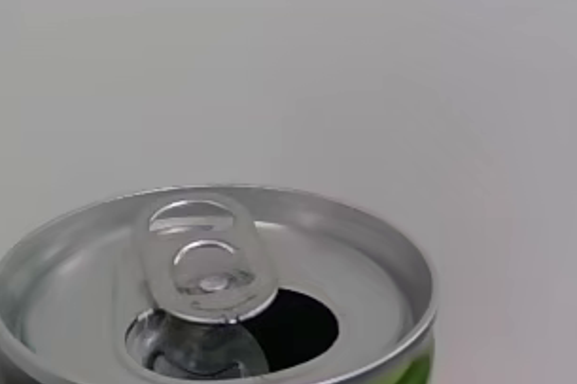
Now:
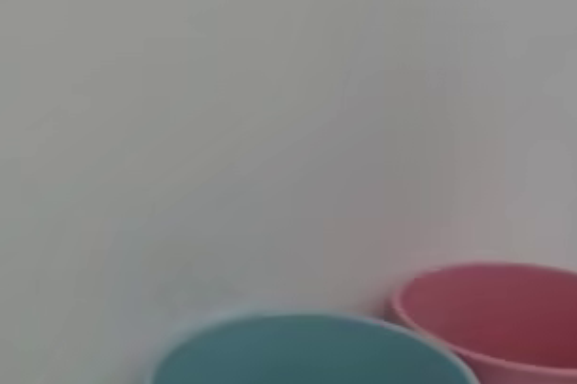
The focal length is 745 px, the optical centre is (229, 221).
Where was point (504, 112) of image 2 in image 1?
[538, 235]
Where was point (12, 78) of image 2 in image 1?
out of view
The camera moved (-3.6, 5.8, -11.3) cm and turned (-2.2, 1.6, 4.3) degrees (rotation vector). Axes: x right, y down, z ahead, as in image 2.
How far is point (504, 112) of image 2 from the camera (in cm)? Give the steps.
Same point in image 1: (538, 235)
Lens distortion: small
Corrected for the turn = (538, 235) rotated by (2.2, -1.6, -4.3) degrees = (513, 184)
Shift in y = 184 − 112 = 72 px
Pixels from centre = 184 − 221 = -37 px
Depth = (focal length × move down − pixels from centre × move ahead) ÷ shift = (745 × 5.8 − (-37) × (-11.3)) ÷ 72 = (4321 − 418.1) ÷ 72 = 3902.9 ÷ 72 = 54.2 cm
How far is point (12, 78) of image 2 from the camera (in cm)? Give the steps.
Same point in image 1: out of view, so can't triangulate
Depth ≈ 34.6 cm
